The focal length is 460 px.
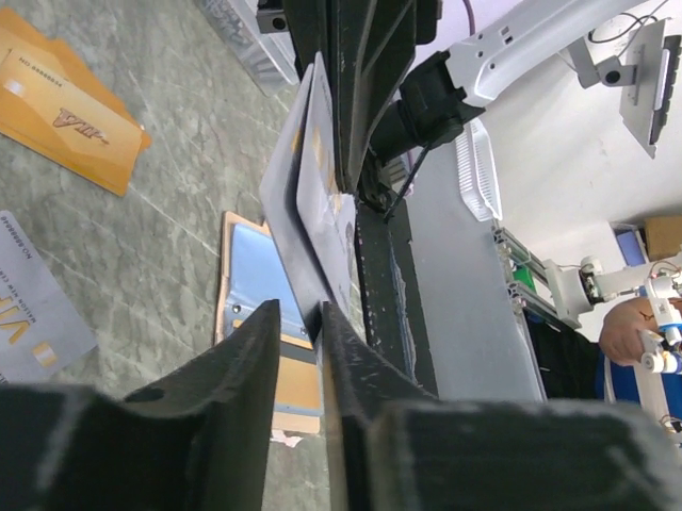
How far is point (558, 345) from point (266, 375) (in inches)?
47.44

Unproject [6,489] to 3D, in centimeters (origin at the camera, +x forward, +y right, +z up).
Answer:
(2.8, -2.2, -1.5)

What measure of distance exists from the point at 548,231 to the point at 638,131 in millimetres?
1734

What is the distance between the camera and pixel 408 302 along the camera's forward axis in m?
0.547

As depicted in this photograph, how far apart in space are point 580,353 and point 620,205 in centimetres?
131.9

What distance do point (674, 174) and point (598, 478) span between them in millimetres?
2301

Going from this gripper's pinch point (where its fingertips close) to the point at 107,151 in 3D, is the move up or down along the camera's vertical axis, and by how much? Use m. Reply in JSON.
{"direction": "up", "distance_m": 0.086}

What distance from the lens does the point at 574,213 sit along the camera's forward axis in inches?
87.31

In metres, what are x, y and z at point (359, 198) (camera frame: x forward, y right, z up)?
(0.551, 0.021, 0.068)

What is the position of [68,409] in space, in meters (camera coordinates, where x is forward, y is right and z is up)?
(0.032, -0.020, -0.011)

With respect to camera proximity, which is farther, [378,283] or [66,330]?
[378,283]

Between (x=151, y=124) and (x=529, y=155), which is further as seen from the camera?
(x=529, y=155)

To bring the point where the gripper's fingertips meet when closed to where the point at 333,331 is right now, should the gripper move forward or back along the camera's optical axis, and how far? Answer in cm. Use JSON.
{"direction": "back", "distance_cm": 3.6}

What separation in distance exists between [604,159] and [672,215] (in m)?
0.895

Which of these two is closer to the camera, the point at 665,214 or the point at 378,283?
the point at 378,283

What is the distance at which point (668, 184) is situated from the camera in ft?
6.524

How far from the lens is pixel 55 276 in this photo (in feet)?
0.790

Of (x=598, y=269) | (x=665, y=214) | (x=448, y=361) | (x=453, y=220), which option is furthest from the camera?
(x=665, y=214)

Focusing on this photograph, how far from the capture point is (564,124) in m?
1.473

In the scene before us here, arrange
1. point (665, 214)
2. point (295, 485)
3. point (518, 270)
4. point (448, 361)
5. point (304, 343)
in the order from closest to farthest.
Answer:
point (295, 485) → point (304, 343) → point (448, 361) → point (518, 270) → point (665, 214)

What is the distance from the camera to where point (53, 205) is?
9.97 inches

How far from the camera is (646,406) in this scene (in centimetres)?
103.4

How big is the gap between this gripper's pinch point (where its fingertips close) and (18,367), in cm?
16.0

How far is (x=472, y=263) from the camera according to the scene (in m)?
0.796

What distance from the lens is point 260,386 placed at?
10.1 centimetres

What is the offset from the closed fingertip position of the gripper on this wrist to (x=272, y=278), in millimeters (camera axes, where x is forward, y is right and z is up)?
(218, -42, 0)

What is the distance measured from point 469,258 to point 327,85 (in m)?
0.684
